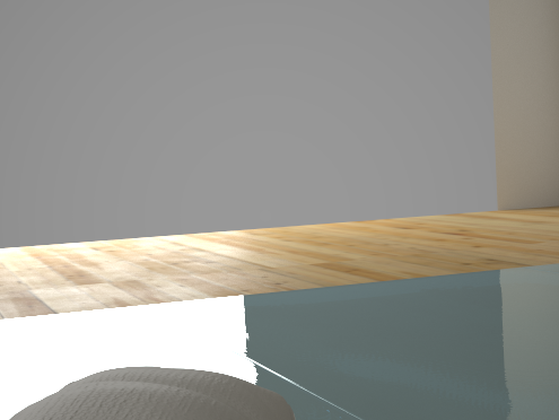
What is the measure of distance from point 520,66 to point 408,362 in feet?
16.3

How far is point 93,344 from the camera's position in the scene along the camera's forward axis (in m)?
2.60

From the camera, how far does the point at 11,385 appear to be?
217cm

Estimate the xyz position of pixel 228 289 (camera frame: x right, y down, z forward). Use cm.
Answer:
(-18, 28, 352)

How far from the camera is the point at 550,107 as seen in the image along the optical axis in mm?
6920

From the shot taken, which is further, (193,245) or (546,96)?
(546,96)

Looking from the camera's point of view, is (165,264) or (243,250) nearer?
(165,264)

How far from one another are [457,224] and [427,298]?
2795 mm

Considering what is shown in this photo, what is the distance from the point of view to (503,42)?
676 cm

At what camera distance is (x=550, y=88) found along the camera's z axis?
691 cm

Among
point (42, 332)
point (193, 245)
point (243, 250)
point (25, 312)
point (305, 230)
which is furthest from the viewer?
point (305, 230)

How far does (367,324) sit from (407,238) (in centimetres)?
242

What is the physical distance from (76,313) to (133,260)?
1521mm

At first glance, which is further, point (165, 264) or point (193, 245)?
point (193, 245)

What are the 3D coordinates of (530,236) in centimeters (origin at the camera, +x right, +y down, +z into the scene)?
(122, 13, 492)

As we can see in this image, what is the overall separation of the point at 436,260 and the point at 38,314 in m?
1.70

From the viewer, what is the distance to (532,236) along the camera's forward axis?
16.1 feet

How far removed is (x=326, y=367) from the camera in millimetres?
2211

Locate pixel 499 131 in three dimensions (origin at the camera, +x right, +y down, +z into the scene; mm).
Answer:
(1488, -532, 6775)

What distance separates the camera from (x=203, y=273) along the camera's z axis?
4.01 meters

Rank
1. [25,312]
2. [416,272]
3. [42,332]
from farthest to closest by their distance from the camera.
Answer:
[416,272]
[25,312]
[42,332]

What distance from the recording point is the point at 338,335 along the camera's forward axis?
2572mm

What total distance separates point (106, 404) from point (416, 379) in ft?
5.77
